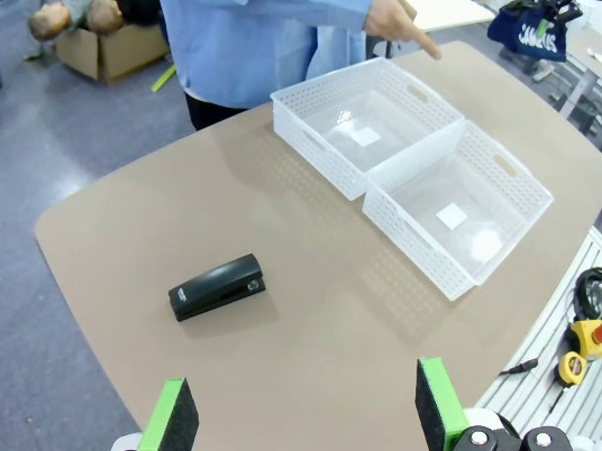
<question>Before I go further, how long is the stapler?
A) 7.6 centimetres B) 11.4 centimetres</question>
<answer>B</answer>
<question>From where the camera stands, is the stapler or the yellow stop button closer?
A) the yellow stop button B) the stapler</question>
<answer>B</answer>
